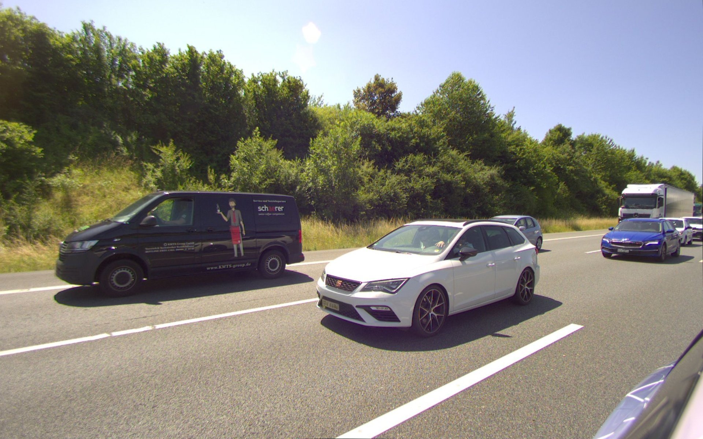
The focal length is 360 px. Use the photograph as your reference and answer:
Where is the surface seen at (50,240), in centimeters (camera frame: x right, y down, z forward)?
(-841, 68, 1031)

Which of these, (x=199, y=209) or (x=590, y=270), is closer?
(x=199, y=209)

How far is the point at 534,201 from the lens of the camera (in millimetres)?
34459

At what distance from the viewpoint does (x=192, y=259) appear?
7.15 meters

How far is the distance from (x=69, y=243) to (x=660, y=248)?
16.5 meters

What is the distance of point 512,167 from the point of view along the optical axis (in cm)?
3686

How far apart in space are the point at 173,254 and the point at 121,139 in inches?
636

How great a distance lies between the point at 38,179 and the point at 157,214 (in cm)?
1239

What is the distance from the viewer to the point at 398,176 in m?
25.6

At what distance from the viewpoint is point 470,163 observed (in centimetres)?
3195

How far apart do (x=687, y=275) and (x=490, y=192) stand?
2100 cm

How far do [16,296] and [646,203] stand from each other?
119ft

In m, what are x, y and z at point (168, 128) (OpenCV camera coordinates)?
(-10.30, -4.83, 20.99)

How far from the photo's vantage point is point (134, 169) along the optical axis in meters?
18.7

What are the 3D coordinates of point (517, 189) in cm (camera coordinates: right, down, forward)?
(1653, -242, 3522)

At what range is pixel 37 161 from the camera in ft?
51.3

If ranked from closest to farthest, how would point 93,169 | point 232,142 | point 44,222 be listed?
point 44,222, point 93,169, point 232,142

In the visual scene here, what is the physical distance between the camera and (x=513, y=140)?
38674mm

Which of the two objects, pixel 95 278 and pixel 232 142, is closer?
pixel 95 278

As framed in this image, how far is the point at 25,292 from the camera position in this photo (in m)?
6.71

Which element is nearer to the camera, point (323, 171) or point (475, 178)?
point (323, 171)

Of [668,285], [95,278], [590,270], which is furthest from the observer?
[590,270]

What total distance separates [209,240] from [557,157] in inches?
2076
